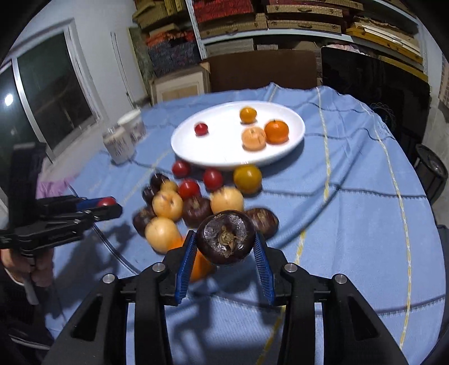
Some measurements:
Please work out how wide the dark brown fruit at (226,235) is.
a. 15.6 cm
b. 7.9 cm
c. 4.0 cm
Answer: c.
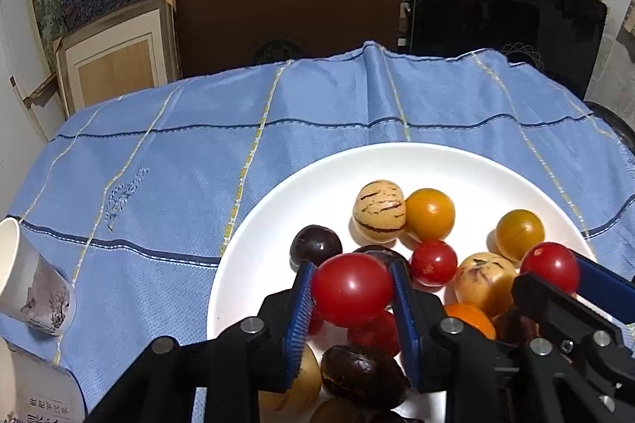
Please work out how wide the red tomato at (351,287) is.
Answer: 2.9 cm
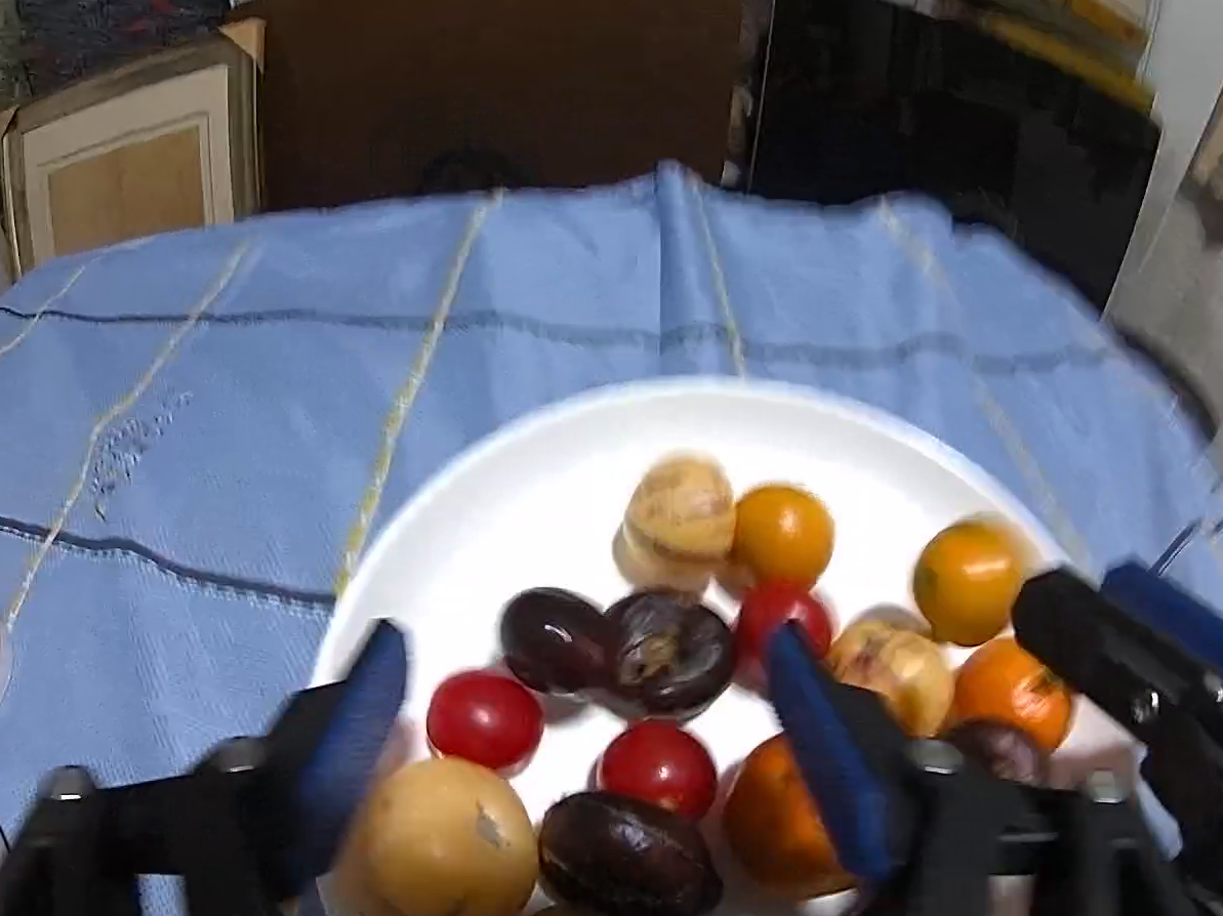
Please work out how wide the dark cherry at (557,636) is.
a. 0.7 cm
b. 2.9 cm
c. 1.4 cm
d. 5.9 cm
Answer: b.
